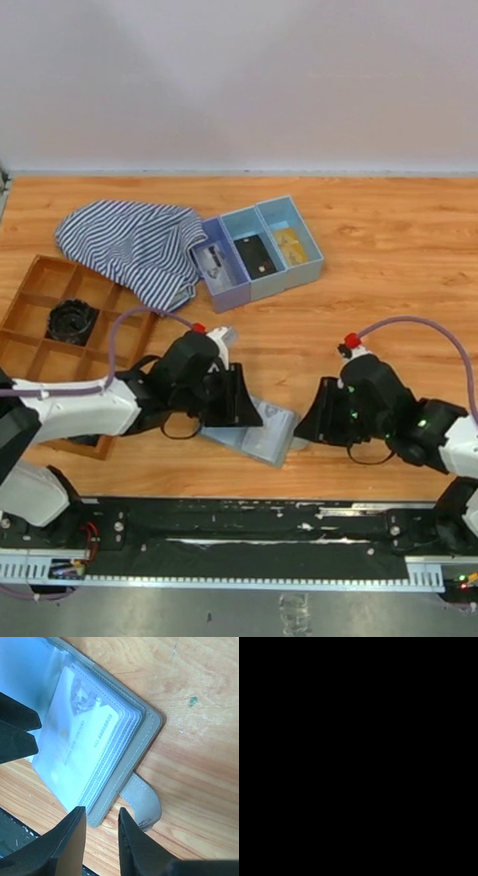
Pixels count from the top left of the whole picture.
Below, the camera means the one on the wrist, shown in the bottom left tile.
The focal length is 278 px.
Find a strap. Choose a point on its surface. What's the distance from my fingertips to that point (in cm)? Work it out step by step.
Where the fingertips would meet: pixel (99, 814), depth ≈ 14.9 cm
Strap: pixel (143, 802), depth ≈ 18.1 cm
Ahead = object depth − fingertip depth = 18.1 − 14.9 = 3.2 cm
Right of the fingertips ≈ 2.7 cm
Down from the fingertips ≈ -0.4 cm
Total distance = √(ahead² + right² + down²) = √(3.2² + 2.7² + (-0.4)²) = 4.2 cm
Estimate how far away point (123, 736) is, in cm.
16.3
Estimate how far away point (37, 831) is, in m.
0.27
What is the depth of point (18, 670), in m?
0.20
